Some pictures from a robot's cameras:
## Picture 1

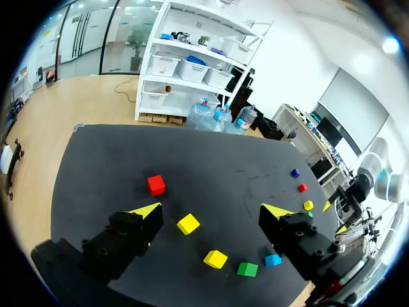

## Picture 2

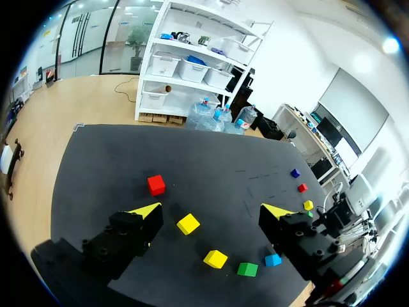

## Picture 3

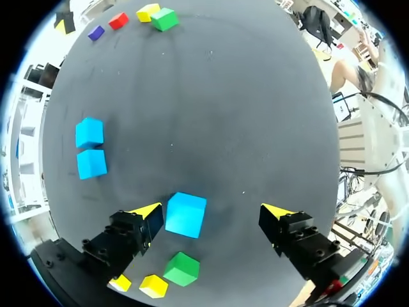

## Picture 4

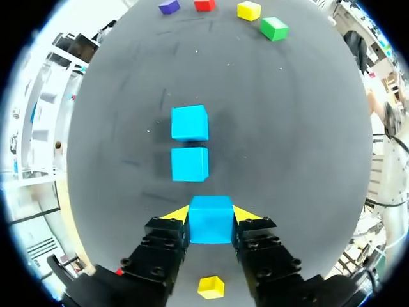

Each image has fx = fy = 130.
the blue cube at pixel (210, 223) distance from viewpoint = 86 mm
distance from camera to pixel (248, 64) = 139 mm
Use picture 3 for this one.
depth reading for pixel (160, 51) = 130 mm
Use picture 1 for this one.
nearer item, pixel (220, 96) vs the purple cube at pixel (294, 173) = The purple cube at pixel (294, 173)
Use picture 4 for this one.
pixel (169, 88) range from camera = 152 mm
